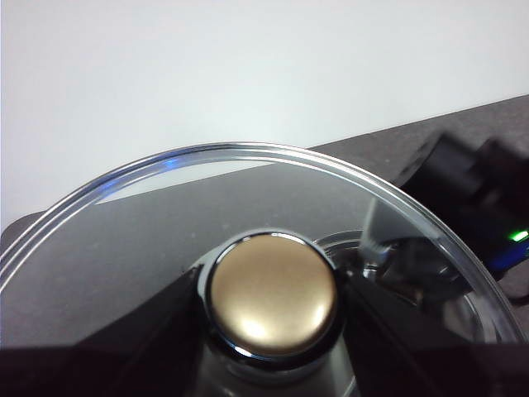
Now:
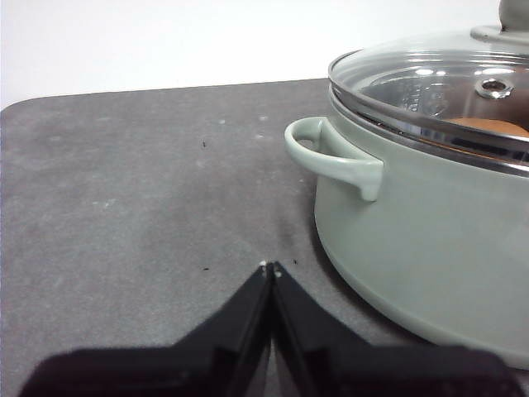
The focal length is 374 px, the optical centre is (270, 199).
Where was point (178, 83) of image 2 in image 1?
[153, 189]
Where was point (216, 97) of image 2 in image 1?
[187, 204]
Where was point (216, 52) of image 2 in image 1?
hidden
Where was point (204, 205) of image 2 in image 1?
hidden
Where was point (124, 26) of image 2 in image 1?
[101, 158]
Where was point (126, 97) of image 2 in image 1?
[111, 212]
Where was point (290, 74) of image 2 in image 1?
[245, 167]
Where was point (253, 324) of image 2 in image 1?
on the gripper
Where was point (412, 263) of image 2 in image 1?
out of view
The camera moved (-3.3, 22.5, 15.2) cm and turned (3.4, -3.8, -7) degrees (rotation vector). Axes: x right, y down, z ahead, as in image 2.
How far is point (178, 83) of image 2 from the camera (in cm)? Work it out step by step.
Same point in image 1: (153, 189)
Lens distortion: small
Corrected for the turn = (153, 189) rotated by (-3.4, 3.8, 7) degrees = (180, 199)
Shift in y = 199 - 83 = 116 px
Pixels from centre = 199 - 199 = 0 px
Depth = (focal length × move down - pixels from centre × move ahead) / shift = (374 × 22.5 - 0 × 15.2) / 116 = (8415 - 0) / 116 = 8415 / 116 = 72.5 cm
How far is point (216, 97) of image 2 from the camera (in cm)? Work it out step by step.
Same point in image 1: (187, 204)
Lens distortion: small
Corrected for the turn = (187, 204) rotated by (-3.4, 3.8, 7) degrees = (211, 217)
Shift in y = 217 - 97 = 120 px
Pixels from centre = 217 - 199 = 18 px
Depth = (focal length × move down - pixels from centre × move ahead) / shift = (374 × 22.5 - 18 × 15.2) / 120 = (8415 - 273.6) / 120 = 8141.4 / 120 = 67.8 cm
